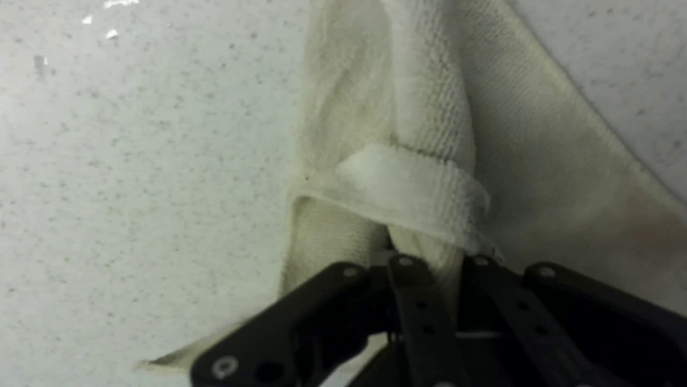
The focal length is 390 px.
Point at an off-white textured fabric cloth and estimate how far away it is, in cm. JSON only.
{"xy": [449, 124], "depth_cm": 14.0}
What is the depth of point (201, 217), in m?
0.184
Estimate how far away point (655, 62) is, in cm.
15.0
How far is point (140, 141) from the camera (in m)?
0.174
